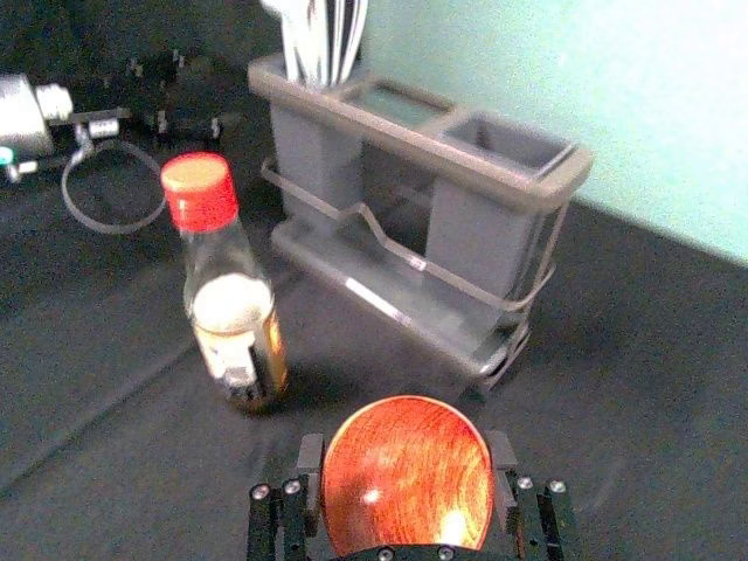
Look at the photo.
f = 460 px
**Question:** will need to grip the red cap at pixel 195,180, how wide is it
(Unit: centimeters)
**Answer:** A gripper closing on the red cap at pixel 195,180 needs an opening of about 2.8 cm.

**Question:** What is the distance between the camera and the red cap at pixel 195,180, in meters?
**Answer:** The distance between the lens and the red cap at pixel 195,180 is 0.199 m.

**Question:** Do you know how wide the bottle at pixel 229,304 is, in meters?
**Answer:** The width across the bottle at pixel 229,304 works out to 0.042 m.

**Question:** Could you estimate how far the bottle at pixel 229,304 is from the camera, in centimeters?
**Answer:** Relative to the camera, the bottle at pixel 229,304 sits at a depth of 24.1 cm.

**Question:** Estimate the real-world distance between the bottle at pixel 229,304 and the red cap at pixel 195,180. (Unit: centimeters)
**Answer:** The estimated distance from the red cap at pixel 195,180 to the bottle at pixel 229,304 is 7.0 cm.

